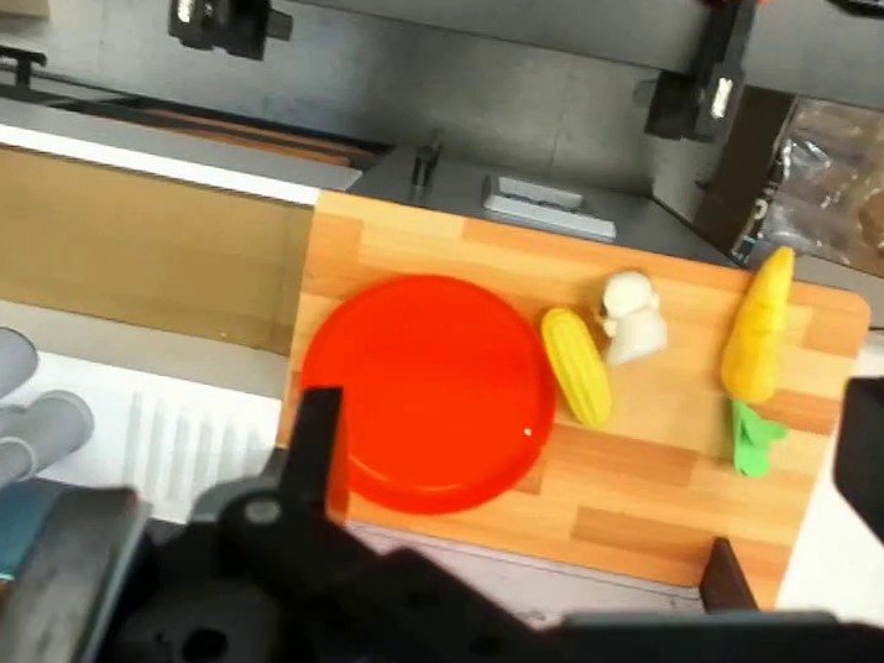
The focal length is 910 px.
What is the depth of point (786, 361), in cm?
64.4
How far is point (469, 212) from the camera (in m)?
0.68
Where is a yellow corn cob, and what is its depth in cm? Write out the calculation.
Location: (566, 337)
Edges: (553, 309), (602, 426)
Size in the image = sqrt((602 - 553)^2 + (426 - 309)^2) = 127 px
Real size ≈ 8.9 cm
Distance = focal length * real size / size in the image = 910 * 8.9 / 127 = 63.8 cm
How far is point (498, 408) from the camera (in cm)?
66.1
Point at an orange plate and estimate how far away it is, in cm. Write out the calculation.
Location: (428, 349)
Edges: (382, 284), (485, 500)
Size in the image = sqrt((485 - 382)^2 + (500 - 284)^2) = 239 px
Real size ≈ 17.7 cm
Distance = focal length * real size / size in the image = 910 * 17.7 / 239 = 67.4 cm
